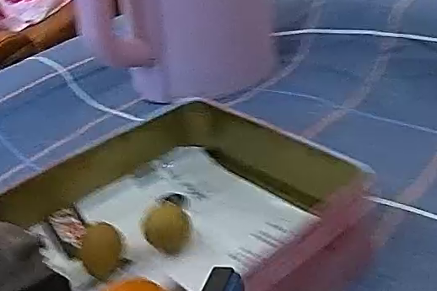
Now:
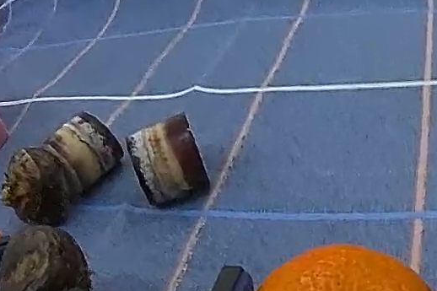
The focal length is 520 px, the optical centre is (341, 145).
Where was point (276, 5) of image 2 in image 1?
out of view
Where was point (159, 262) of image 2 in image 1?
out of view
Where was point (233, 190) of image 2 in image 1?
out of view
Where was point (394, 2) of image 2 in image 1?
out of view
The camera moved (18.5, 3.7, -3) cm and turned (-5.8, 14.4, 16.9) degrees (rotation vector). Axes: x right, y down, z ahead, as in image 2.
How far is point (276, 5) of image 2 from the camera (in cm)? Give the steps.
Match in image 1: out of view, so can't triangulate
Depth by eye ≈ 36.8 cm
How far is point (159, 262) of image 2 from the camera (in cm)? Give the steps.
Match in image 1: out of view, so can't triangulate
Depth by eye ≈ 19.5 cm
